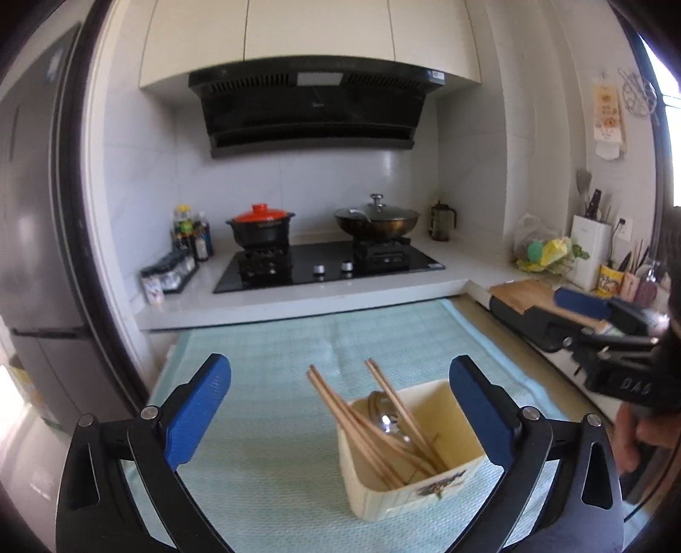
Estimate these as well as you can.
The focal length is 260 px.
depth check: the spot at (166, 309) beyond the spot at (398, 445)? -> Yep.
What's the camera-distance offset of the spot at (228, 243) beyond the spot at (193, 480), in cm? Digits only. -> 88.0
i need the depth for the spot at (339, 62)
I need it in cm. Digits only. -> 63.2
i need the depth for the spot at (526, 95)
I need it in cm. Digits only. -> 63.1
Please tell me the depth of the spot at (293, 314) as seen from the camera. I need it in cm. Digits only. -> 69.0
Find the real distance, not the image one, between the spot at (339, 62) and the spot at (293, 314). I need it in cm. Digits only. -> 80.6
